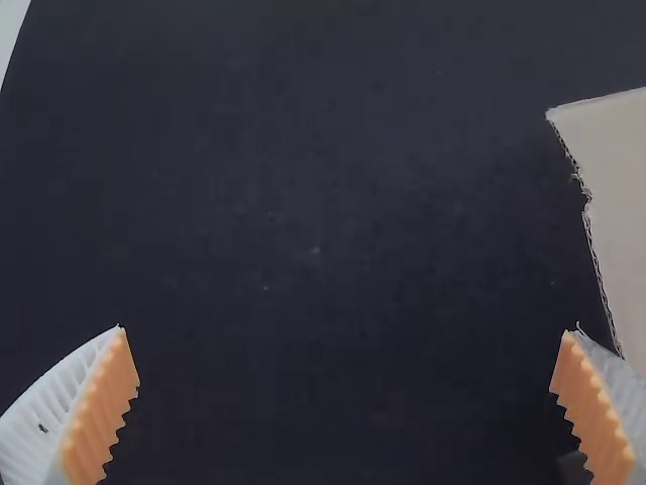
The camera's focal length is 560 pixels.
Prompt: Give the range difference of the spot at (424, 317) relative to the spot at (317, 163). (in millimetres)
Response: Around -50 millimeters

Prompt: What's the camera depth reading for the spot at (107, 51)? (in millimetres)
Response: Around 441 millimeters

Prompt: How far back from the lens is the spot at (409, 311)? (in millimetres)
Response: Around 309 millimeters

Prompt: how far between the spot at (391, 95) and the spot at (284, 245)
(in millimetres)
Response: Around 131 millimeters

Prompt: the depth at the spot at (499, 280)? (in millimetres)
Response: Around 310 millimeters

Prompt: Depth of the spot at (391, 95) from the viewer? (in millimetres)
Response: Around 375 millimeters

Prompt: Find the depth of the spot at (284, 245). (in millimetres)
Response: Around 335 millimeters

